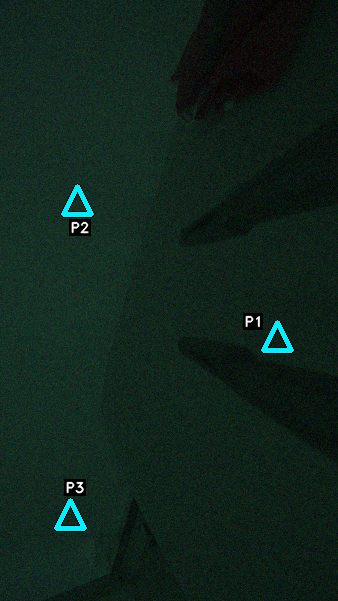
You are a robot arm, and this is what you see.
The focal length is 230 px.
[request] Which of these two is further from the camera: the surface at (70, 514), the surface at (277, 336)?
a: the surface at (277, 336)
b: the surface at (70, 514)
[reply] b
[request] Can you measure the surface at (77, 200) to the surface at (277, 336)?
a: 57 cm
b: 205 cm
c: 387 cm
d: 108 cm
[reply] a
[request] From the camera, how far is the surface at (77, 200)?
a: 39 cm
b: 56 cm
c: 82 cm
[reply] b
